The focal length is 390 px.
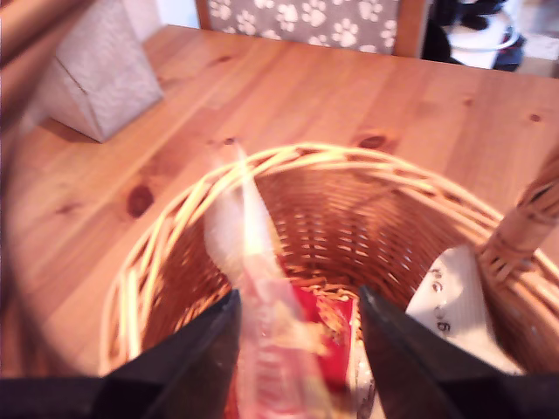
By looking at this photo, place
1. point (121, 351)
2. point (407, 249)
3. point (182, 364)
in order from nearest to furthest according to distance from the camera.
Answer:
1. point (182, 364)
2. point (121, 351)
3. point (407, 249)

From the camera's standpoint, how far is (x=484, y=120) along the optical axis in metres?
0.39

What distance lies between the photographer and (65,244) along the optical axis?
0.36 m

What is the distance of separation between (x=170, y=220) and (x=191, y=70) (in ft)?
1.27

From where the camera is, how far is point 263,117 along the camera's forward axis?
43.7 centimetres

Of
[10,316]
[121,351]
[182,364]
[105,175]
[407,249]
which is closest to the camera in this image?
[182,364]

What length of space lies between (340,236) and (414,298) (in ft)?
0.24

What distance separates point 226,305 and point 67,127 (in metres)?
0.45

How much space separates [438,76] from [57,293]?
43.3 cm

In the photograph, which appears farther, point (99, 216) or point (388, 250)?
point (99, 216)

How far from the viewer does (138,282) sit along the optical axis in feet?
0.58

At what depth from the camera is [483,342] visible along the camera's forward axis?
0.16 m

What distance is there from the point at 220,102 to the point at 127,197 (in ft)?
0.53

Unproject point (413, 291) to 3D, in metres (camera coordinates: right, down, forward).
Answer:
(0.076, 0.045, 0.234)

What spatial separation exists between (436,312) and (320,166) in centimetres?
9.1

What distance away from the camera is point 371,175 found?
0.21m

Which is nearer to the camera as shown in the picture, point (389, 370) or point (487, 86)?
point (389, 370)

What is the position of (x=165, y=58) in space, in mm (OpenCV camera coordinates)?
(-168, -219, 555)

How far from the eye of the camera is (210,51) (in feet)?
1.80

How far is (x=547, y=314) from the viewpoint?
14.9 centimetres

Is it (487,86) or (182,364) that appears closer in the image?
(182,364)

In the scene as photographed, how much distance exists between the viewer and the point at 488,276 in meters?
0.17

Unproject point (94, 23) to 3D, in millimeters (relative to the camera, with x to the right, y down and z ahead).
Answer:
(-183, -184, 381)
